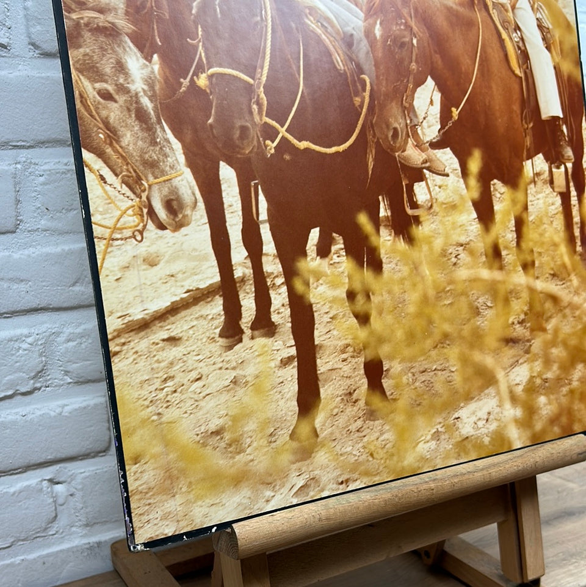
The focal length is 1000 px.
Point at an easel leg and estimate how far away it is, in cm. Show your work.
Position in the image: (522, 534)
Opposite edges: (520, 582), (523, 479)
Span in the image = √((523 - 520)² + (582 - 479)²) = 103 px
Physical span ≈ 7.5 cm
Depth = focal length × physical span / span in the image = 1000 × 7.5 / 103 = 72.8 cm
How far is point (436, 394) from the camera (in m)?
0.67
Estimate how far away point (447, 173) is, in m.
0.68
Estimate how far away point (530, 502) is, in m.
0.73
